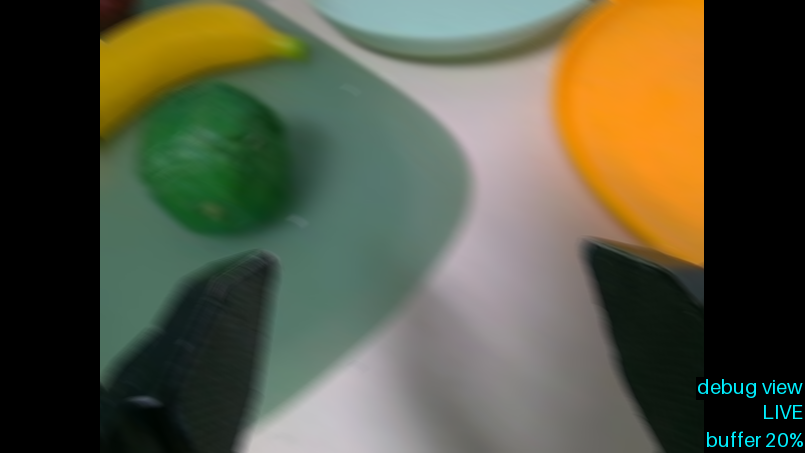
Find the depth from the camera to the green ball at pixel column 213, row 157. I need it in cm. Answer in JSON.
{"answer_cm": 15.5}
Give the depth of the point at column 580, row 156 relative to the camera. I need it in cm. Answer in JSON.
{"answer_cm": 19.2}
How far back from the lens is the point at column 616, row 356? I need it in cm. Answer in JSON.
{"answer_cm": 8.8}
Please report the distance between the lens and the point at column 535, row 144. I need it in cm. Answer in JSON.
{"answer_cm": 21.1}
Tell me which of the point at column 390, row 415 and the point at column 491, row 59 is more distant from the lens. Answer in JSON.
{"answer": "point at column 491, row 59"}
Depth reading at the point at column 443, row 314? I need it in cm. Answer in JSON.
{"answer_cm": 16.9}
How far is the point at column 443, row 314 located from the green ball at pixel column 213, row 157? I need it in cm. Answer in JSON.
{"answer_cm": 10.2}
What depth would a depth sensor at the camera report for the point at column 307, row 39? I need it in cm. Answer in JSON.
{"answer_cm": 27.5}
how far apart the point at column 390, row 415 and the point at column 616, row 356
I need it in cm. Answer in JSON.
{"answer_cm": 8.6}
